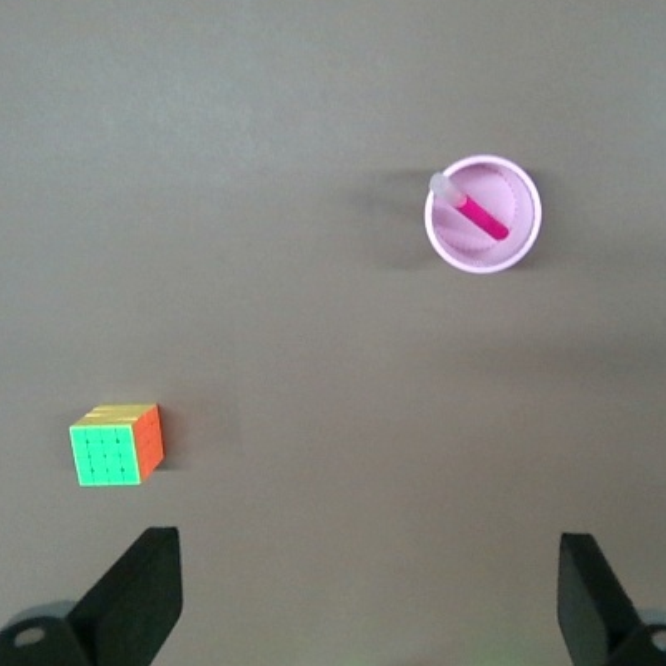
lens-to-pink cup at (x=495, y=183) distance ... 0.58 m
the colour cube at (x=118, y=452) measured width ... 0.08 m
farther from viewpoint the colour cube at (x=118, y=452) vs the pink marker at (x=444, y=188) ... The colour cube
